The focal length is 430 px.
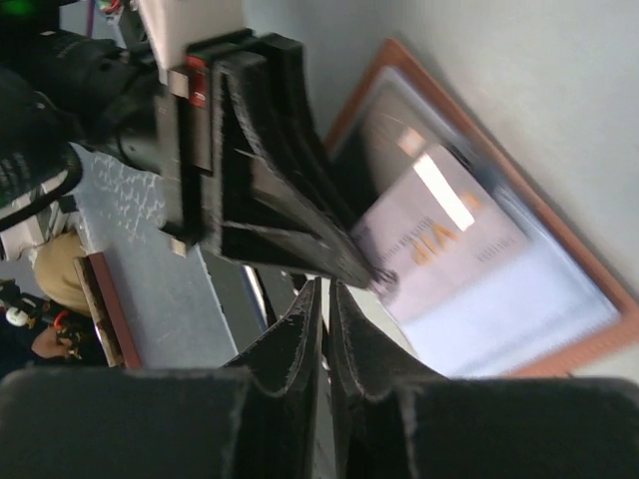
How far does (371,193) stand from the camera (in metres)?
0.22

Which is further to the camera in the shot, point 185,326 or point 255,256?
point 185,326

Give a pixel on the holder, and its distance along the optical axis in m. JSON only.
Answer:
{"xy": [636, 319], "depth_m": 0.149}

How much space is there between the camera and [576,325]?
162 mm

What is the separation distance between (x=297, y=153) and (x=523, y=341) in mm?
132

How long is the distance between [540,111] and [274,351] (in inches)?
5.36

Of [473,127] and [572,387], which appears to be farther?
[473,127]

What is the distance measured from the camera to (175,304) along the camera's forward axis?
482mm

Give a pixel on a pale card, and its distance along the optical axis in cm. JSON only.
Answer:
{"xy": [446, 235], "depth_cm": 18.9}

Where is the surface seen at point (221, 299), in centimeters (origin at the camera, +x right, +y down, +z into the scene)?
(-8.8, 5.4, 38.8)

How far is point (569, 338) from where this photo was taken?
0.538 ft

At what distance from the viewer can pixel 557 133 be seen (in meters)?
0.16

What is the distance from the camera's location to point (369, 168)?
0.706 feet

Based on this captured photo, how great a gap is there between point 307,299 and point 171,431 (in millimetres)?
88

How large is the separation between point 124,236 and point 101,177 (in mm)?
87

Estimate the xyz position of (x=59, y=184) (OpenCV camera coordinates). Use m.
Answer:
(-0.128, -0.027, 0.214)

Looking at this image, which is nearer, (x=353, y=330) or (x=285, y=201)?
(x=353, y=330)

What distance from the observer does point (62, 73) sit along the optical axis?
0.690 ft

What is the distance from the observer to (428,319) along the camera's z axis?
20.9 cm
